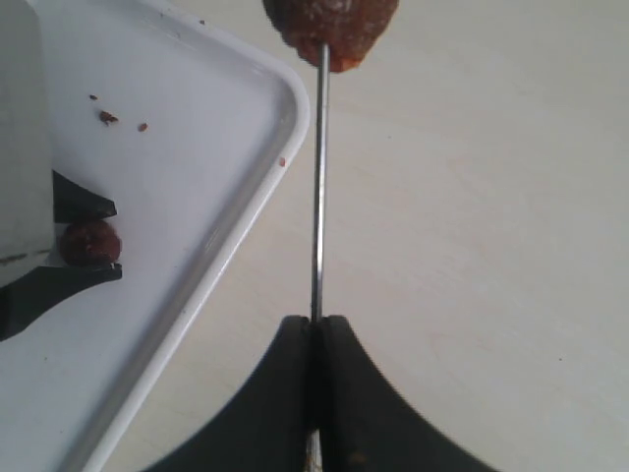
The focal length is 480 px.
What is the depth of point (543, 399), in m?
0.20
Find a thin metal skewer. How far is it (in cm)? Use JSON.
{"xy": [324, 68], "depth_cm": 9.9}
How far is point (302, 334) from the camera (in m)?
0.10
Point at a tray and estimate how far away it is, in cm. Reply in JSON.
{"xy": [191, 181], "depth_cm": 23.1}
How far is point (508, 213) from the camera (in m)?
0.21
